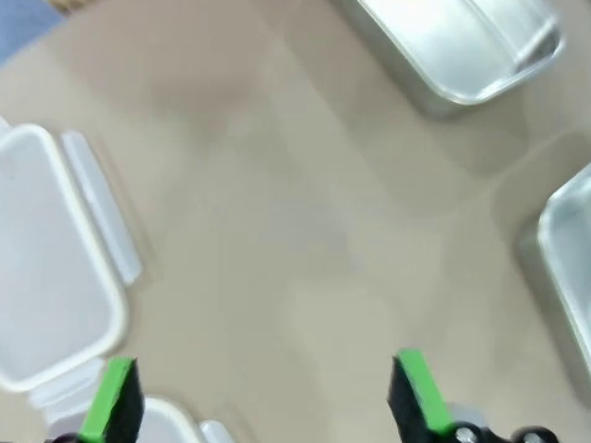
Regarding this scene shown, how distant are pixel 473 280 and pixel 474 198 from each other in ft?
0.188

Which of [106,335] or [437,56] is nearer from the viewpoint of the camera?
[106,335]

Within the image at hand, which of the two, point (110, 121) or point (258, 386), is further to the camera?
point (110, 121)

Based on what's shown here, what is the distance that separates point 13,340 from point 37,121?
0.559 feet

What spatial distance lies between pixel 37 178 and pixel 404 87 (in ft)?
0.907

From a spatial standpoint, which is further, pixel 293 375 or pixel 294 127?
pixel 294 127

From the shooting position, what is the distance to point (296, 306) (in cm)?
29.0

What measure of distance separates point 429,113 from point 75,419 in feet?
1.101

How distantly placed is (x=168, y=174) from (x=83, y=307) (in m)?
0.110

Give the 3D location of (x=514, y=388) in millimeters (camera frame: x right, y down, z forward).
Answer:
(159, 118, 283)

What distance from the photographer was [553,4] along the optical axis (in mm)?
333

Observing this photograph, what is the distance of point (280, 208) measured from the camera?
300mm

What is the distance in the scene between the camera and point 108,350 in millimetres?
280

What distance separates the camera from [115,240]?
291 millimetres

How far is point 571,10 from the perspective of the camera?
1.091ft

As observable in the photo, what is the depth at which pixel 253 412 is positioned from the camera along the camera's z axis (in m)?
0.279

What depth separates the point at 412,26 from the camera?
320 millimetres

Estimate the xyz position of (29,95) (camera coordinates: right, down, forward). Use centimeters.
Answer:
(-21.4, -10.5, 31.3)

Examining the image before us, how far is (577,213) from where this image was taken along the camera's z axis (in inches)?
11.77

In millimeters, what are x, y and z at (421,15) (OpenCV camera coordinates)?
(100, -162, 322)
